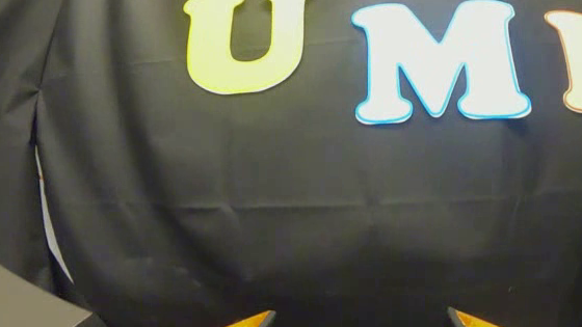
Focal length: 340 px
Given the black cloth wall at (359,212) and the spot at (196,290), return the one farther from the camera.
The spot at (196,290).
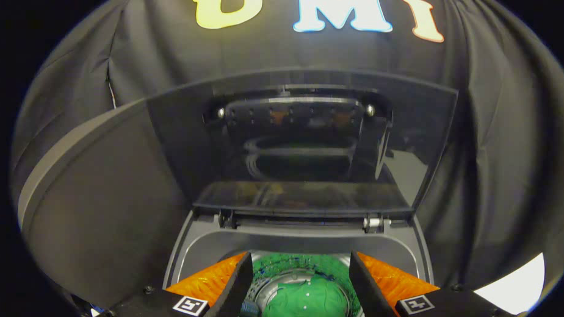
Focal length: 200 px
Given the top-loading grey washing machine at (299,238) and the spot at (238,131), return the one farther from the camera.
The top-loading grey washing machine at (299,238).
